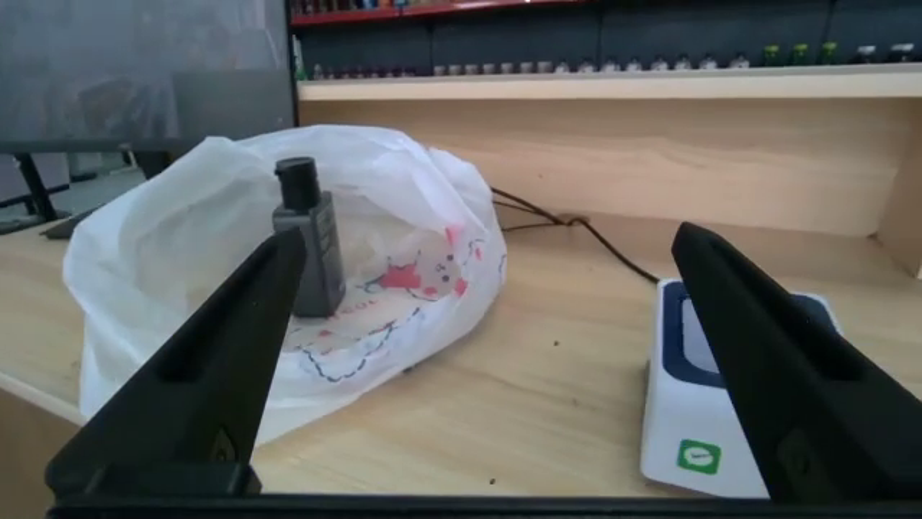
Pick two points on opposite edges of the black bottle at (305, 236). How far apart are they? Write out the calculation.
True span ≈ 13.5 cm
Edges: (293, 159), (319, 316)
Apparent span = √((319 - 293)² + (316 - 159)²) = 159 px
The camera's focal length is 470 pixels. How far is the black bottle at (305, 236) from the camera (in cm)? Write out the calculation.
Distance = focal length × true span / apparent span = 470 × 13.5 / 159 = 39.9 cm
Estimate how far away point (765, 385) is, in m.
0.09
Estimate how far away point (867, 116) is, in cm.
47.1
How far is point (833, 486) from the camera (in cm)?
7.0
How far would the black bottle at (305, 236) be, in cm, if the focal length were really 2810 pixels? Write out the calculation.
Distance = focal length × true span / apparent span = 2810 × 13.5 / 159 = 238.6 cm
